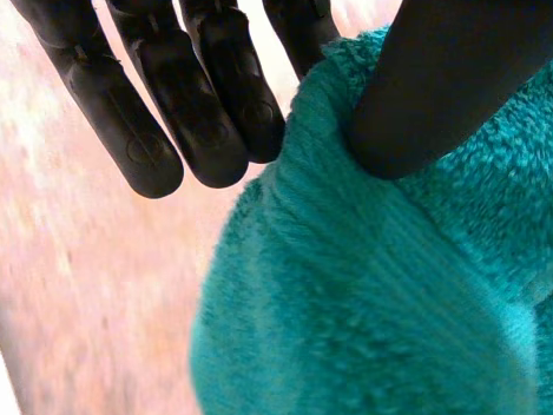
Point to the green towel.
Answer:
(425, 307)

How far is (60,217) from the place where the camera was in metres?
0.55

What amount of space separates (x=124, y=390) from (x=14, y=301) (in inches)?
6.58

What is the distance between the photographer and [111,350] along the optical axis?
538mm

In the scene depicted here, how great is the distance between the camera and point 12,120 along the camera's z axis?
0.56 meters

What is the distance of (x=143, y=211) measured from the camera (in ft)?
1.81

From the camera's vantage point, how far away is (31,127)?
56.1cm

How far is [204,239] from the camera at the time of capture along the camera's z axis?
0.55 meters

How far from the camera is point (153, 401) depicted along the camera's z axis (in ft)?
1.74

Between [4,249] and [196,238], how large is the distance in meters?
0.23

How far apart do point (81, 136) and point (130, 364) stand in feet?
0.92

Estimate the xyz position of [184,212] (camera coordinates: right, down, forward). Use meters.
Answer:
(-0.110, 0.006, 0.553)

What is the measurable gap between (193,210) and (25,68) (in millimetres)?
279

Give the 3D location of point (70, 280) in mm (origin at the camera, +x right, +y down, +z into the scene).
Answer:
(-243, 85, 545)

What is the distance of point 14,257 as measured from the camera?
547 millimetres
